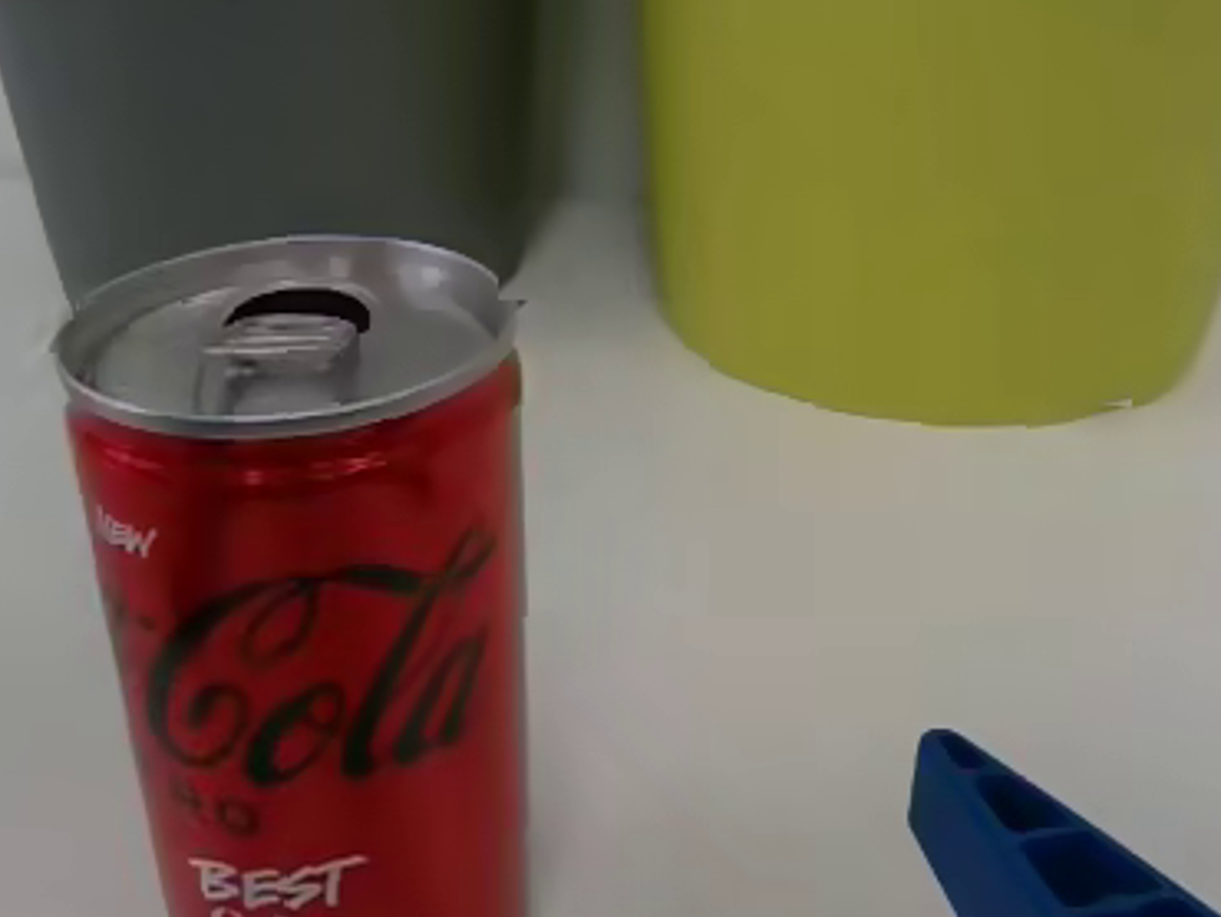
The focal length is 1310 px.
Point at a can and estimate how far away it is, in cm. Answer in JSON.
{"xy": [305, 526], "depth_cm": 12.6}
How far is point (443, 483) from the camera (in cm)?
13.1
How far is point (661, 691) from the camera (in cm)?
24.3
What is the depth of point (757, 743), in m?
0.228
